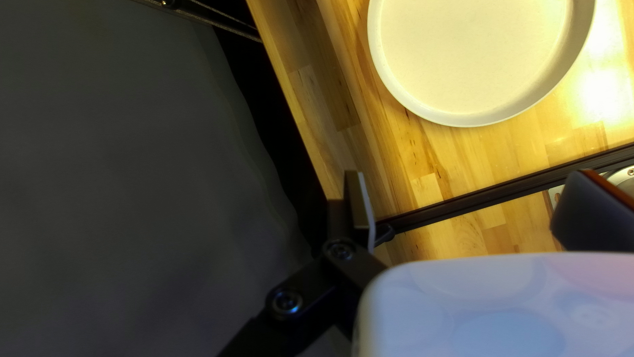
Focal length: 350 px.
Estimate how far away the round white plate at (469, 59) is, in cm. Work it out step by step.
Actual size ≈ 22.6 cm
Opposite edges: (373, 63), (573, 63)
Size in the image = 573 − 373 = 200 px
Distance = focal length × actual size / size in the image = 350 × 22.6 / 200 = 39.6 cm
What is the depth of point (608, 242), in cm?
12.1
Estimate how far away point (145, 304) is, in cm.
35.4
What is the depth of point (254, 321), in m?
0.093
